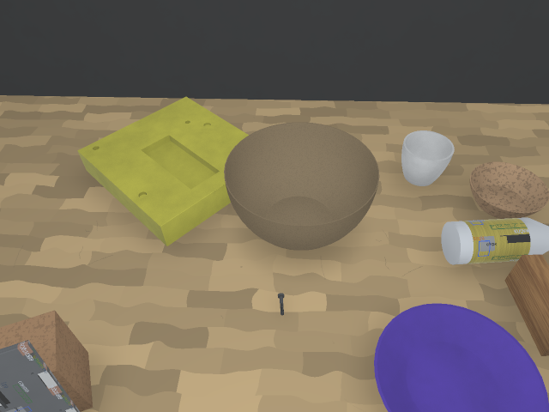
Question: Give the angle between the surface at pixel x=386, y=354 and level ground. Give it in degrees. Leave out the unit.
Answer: 35

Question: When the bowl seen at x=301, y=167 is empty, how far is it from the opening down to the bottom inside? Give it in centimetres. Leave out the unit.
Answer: 9.4

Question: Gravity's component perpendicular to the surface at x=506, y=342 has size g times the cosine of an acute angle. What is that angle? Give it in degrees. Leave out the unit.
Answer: 35

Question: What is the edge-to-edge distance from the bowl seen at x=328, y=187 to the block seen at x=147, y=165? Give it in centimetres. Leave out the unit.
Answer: 1.8

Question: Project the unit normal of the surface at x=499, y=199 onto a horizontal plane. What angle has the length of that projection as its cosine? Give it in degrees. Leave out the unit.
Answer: 90

